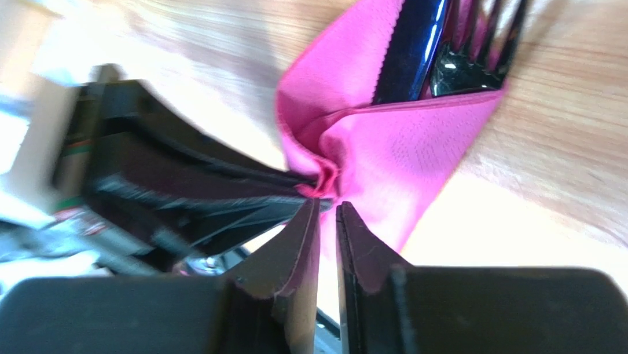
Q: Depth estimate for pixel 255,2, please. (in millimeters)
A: approx. 176mm
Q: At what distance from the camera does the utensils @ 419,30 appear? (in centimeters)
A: approx. 11.9cm
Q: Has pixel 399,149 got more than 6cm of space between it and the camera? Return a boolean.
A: true
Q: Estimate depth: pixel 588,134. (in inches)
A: approx. 4.0in
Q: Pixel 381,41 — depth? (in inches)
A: approx. 5.2in
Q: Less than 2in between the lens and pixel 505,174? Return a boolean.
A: false
